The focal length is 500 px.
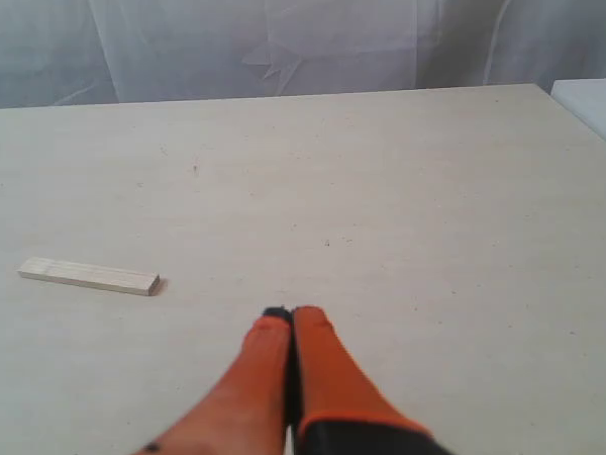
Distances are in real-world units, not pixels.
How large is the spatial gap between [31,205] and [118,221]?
0.09m

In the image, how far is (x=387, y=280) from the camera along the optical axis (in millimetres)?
362

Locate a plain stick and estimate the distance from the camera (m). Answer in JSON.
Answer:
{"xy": [89, 275], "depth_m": 0.364}

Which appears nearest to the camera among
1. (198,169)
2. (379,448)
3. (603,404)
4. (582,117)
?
(379,448)

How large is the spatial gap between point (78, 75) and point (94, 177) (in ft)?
0.97

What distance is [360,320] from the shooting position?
1.100 feet

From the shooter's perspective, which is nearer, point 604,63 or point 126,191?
point 126,191

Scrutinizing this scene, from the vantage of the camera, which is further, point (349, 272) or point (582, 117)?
point (582, 117)

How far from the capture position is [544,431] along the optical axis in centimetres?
27.8

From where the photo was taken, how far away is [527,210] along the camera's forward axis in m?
0.42

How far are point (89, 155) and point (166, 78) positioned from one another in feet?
0.76

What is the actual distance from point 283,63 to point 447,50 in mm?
226

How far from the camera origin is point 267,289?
0.36 meters

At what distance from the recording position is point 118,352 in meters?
0.32

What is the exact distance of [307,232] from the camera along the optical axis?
0.41 m

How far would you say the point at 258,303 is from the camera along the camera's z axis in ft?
1.05

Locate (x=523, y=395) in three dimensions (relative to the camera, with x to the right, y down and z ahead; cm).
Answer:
(12.6, 9.6, 29.3)

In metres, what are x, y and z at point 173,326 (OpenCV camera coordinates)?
(-0.086, 0.065, 0.333)
